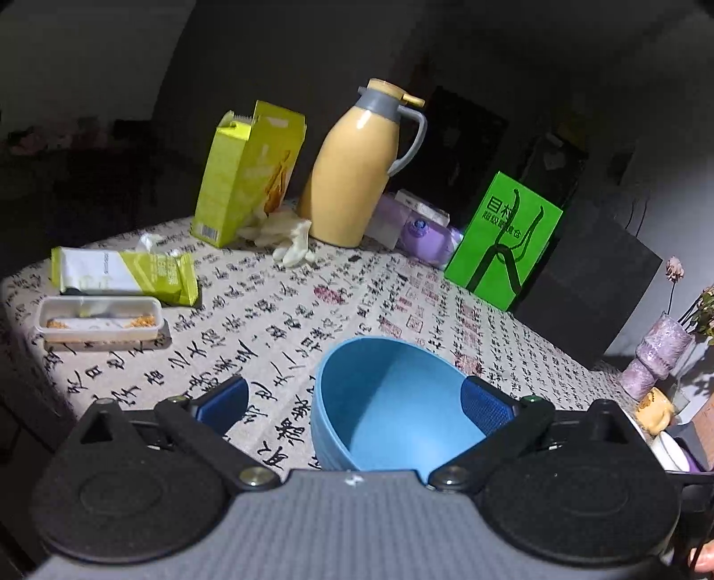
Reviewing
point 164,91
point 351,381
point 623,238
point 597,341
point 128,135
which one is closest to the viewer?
point 351,381

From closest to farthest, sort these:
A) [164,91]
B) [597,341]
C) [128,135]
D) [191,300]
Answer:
[191,300], [597,341], [128,135], [164,91]

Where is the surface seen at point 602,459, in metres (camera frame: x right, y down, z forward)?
(0.055, 0.036, 0.052)

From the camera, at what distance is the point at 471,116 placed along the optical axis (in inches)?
154.06

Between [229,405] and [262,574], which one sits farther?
[229,405]

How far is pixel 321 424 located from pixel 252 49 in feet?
11.373

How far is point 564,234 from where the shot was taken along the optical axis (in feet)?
2.120

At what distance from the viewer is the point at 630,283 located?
58.4cm

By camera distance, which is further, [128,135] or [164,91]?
[164,91]

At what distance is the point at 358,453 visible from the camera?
244mm

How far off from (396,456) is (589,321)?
2.155 ft

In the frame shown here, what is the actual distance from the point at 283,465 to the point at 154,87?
2835 mm

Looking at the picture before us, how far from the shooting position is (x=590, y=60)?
193.3 centimetres

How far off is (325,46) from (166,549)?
3292 mm

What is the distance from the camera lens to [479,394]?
12.8 cm

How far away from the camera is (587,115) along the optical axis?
267.9 centimetres

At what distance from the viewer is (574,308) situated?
2.173 feet

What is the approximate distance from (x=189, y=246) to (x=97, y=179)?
65.85 inches

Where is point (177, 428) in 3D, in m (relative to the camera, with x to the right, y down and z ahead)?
(-0.047, 0.035, 0.074)

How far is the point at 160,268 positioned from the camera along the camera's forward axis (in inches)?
11.43

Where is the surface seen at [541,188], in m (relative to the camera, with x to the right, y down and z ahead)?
(1.834, -1.078, 2.808)

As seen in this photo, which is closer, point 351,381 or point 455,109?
point 351,381

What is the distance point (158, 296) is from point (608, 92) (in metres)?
3.877
